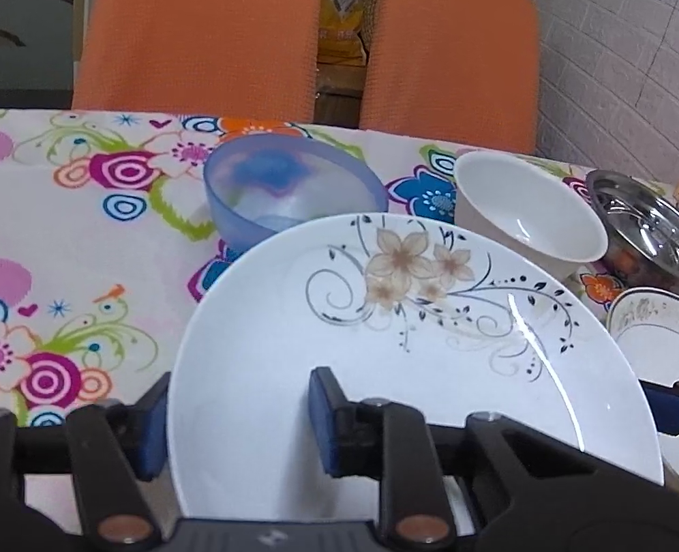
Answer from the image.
How much extra distance from the camera does pixel [298, 58] have compared with the blue bowl seen at [296, 193]? Round it.
=> approx. 42 centimetres
what depth is pixel [195, 181] at
Round it.
=> approx. 32 centimetres
Measure how far the blue bowl seen at [296, 193] and pixel [495, 134] are from each other. Round it.
=> approx. 75 centimetres
In this picture, how far from the camera is pixel [249, 374]? Round it.
=> approx. 15 centimetres
